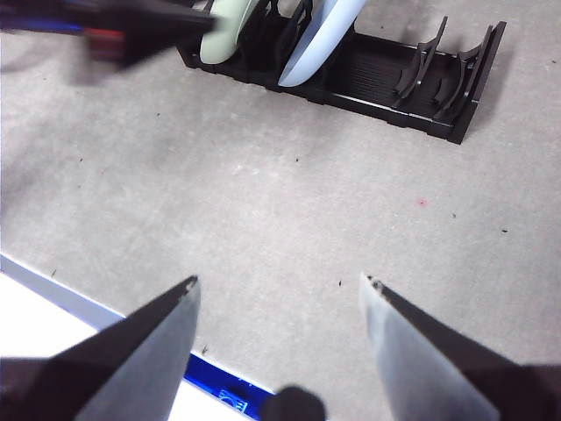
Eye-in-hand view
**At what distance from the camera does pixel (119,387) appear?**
Estimated at 7.7 cm.

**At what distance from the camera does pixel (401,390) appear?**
Estimated at 10.3 cm.

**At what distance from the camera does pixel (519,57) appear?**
Estimated at 51.1 cm.

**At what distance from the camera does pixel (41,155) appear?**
Estimated at 55.7 cm.

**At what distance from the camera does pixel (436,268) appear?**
Estimated at 42.4 cm.

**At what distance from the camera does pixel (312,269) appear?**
Estimated at 44.3 cm.

